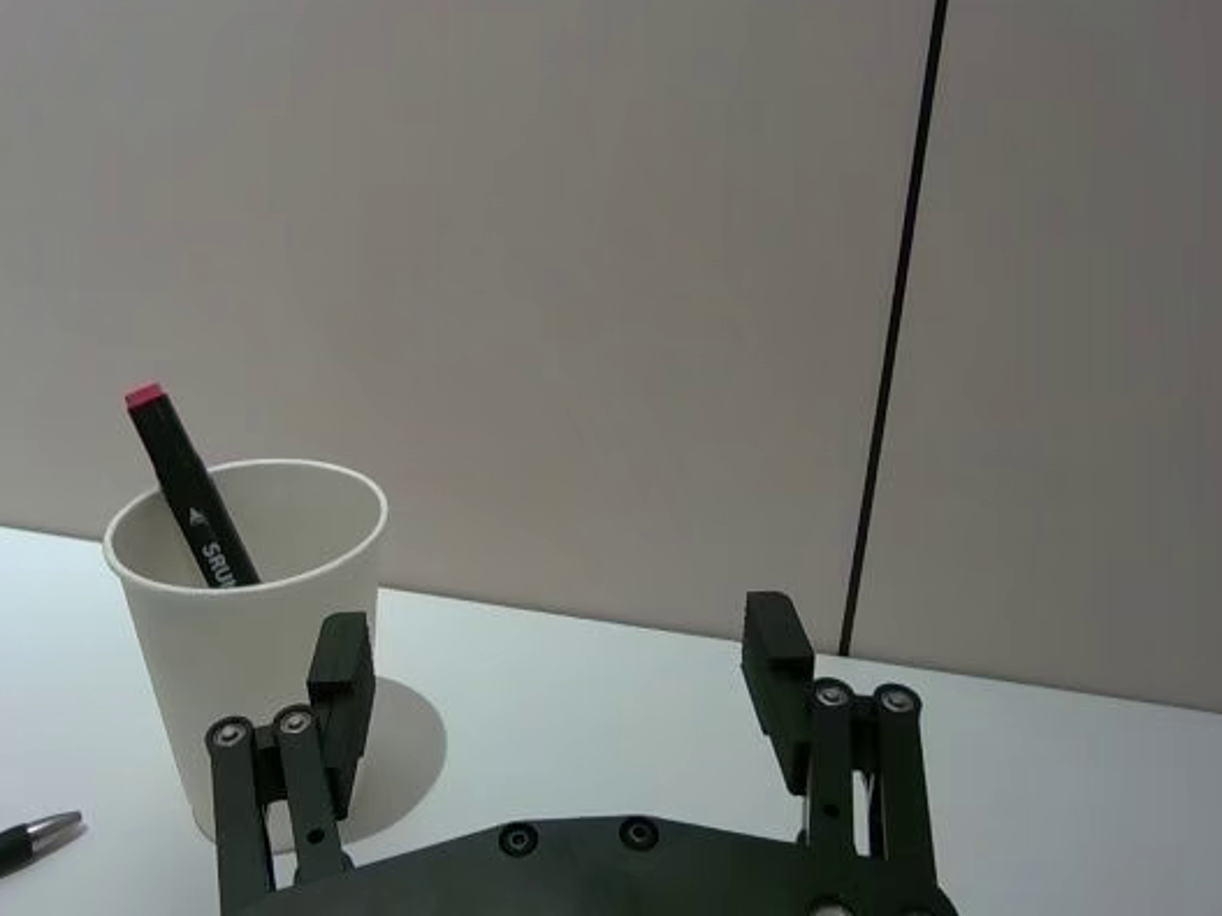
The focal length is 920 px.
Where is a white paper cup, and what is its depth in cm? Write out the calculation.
Position in the image: (226, 650)
Edges: (149, 673), (375, 596)
Size in the image = sqrt((375 - 149)^2 + (673 - 596)^2) = 239 px
True size ≈ 7.5 cm
Depth = focal length * true size / size in the image = 920 * 7.5 / 239 = 28.9 cm
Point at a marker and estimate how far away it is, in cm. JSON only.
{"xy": [188, 492], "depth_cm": 31.4}
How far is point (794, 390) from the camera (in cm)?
38.1
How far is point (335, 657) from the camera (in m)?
0.153
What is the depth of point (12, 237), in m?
0.457
